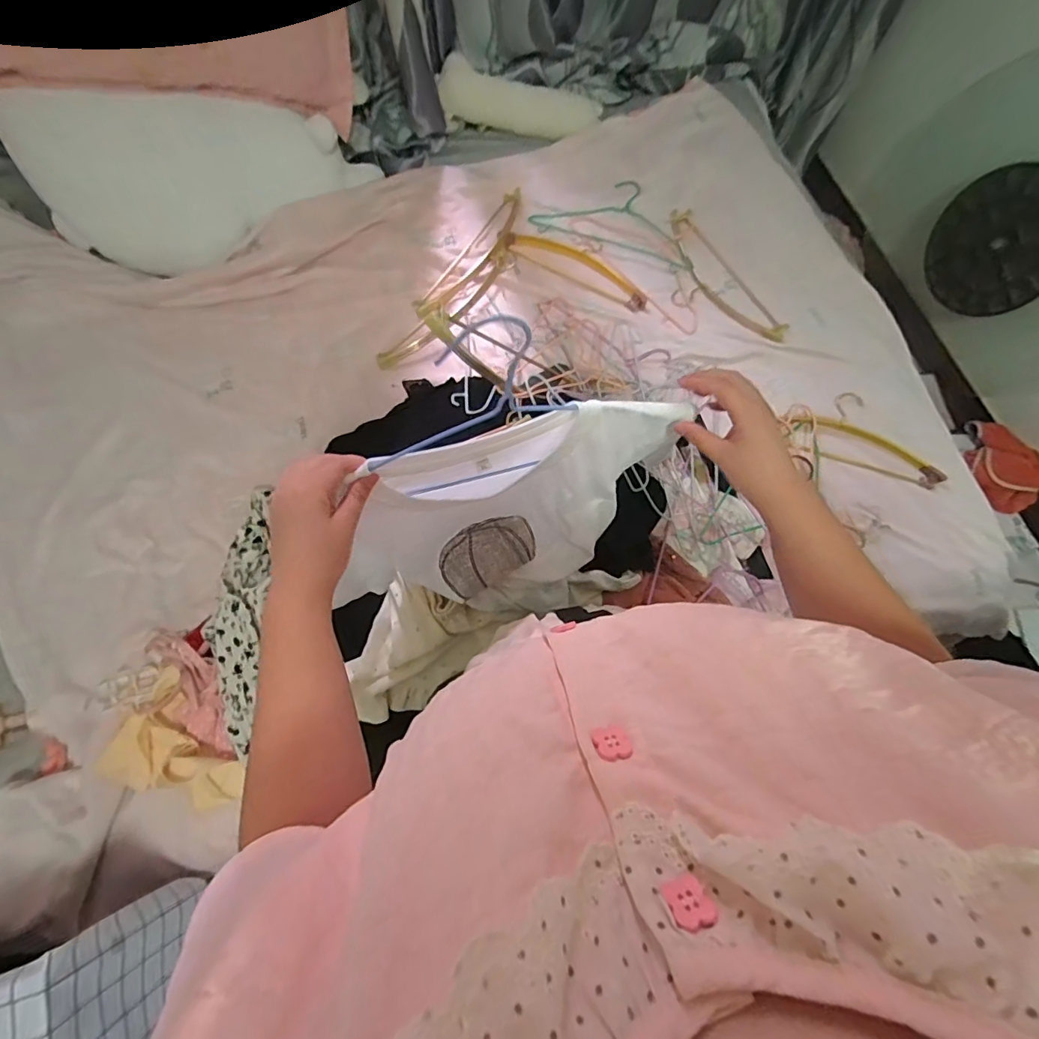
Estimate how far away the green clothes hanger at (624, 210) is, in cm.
112.9
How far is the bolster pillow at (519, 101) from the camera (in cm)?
111.4
